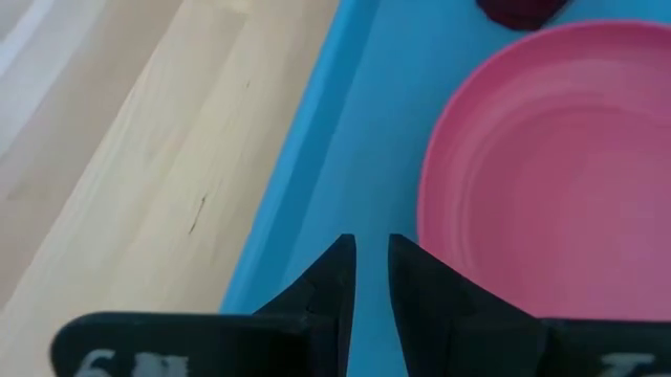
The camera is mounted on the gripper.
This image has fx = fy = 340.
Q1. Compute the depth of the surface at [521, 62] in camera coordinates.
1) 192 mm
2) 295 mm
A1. 1

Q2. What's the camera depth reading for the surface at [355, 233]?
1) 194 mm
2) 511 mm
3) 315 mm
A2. 1

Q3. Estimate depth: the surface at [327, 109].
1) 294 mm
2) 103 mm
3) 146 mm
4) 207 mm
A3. 4

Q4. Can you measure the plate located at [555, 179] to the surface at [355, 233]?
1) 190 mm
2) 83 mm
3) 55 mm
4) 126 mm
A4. 4

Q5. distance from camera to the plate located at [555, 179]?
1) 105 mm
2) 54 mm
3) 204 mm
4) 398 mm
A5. 3

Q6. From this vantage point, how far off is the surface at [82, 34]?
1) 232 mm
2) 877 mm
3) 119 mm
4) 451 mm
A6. 1

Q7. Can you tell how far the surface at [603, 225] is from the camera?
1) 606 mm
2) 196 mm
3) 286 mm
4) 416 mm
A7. 2

